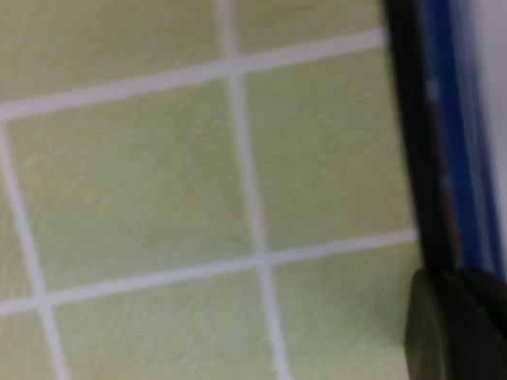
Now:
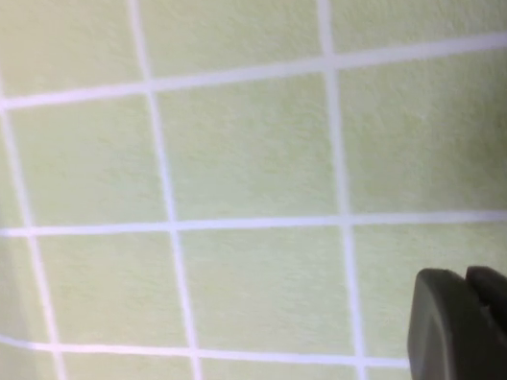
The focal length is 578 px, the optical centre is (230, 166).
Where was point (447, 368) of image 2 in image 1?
on the gripper
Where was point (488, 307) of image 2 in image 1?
on the gripper
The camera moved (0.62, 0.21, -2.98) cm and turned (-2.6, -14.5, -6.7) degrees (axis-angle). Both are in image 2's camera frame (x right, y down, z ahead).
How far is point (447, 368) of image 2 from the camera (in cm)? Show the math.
In image 1: it moves with the camera, so can't triangulate
Depth by eye ≈ 7.9 cm
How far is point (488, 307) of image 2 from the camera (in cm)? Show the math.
In image 1: it moves with the camera, so can't triangulate
Depth by eye ≈ 9.5 cm
